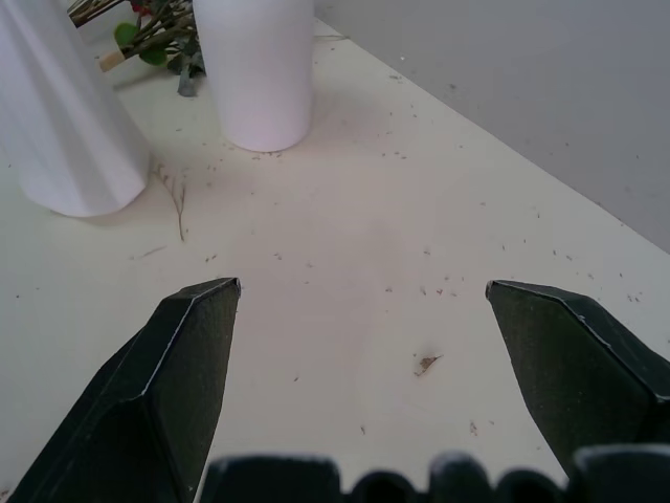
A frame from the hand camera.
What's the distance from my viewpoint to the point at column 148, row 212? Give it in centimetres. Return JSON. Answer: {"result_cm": 27.9}
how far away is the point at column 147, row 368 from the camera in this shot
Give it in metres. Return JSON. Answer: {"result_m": 0.063}
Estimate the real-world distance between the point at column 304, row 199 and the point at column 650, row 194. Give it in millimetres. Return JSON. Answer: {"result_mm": 257}
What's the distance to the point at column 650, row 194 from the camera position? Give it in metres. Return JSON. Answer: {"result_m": 0.305}
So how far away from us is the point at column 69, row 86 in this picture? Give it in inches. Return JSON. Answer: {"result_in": 8.4}
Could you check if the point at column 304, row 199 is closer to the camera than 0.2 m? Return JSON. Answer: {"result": false}
